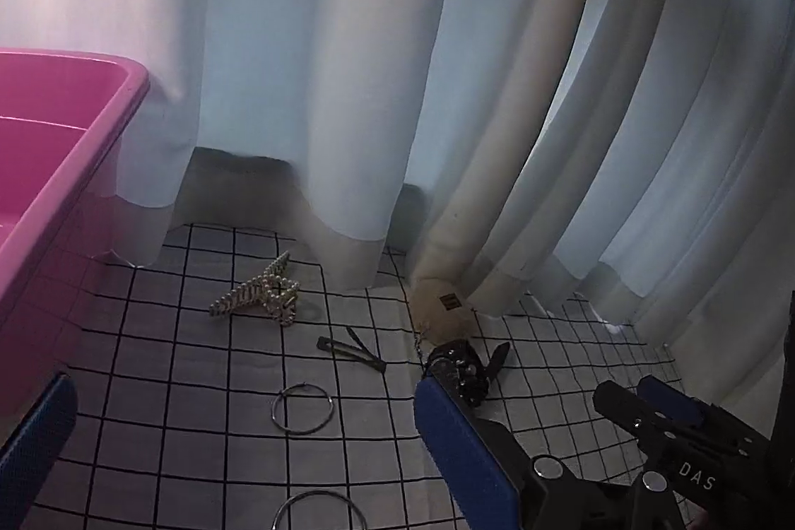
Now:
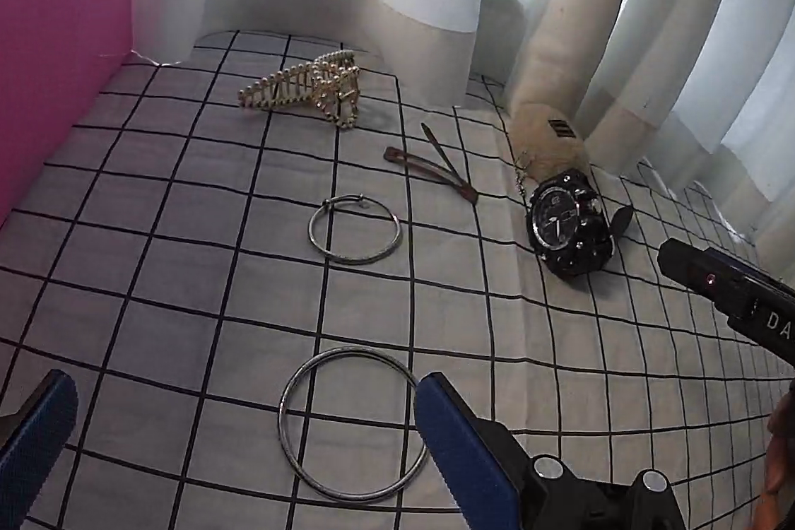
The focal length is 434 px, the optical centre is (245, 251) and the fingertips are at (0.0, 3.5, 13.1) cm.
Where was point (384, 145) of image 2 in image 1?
[316, 335]
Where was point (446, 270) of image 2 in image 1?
[366, 427]
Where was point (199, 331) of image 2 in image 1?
[213, 493]
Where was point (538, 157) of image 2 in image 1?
[432, 326]
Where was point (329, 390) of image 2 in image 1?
[300, 518]
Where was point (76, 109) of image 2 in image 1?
[79, 313]
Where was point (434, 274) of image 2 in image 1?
[358, 432]
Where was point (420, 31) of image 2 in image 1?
[344, 240]
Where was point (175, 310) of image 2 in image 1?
[194, 481]
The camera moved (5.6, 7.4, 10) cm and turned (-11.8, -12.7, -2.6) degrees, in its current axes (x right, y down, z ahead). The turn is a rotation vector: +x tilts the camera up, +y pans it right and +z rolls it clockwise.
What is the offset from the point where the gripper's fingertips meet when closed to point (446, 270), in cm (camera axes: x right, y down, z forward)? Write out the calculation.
In image 1: (366, 427)
Lens distortion: too large to triangulate
Estimated depth ≈ 22.4 cm
Right of the camera ≈ 11.2 cm
Down from the camera ≈ 1.0 cm
From the fingertips = (right, down, depth) - fingertips = (11.2, 1.0, 22.4) - (0.0, 3.5, 13.1) = (11.2, -2.5, 9.3) cm
Between the fingers? no
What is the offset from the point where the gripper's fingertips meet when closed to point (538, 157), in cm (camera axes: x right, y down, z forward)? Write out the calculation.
In image 1: (432, 326)
Lens distortion: too large to triangulate
Estimated depth ≈ 25.2 cm
Right of the camera ≈ 20.9 cm
Down from the camera ≈ -6.7 cm
From the fingertips = (right, down, depth) - fingertips = (20.9, -6.7, 25.2) - (0.0, 3.5, 13.1) = (20.9, -10.2, 12.1) cm
Between the fingers? no
